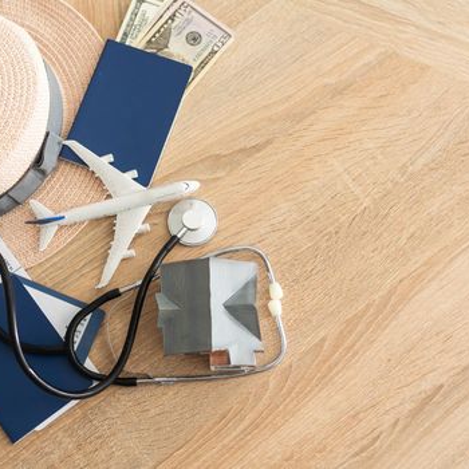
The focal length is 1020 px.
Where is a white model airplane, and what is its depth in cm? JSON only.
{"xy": [117, 207], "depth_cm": 97.8}
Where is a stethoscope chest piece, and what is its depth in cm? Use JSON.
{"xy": [193, 221], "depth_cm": 97.8}
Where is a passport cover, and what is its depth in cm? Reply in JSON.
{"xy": [4, 366], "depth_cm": 96.8}
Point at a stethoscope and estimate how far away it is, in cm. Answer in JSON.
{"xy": [181, 232], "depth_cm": 97.5}
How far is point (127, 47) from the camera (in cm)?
100.9
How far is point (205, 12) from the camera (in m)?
1.03
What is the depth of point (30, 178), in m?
0.97
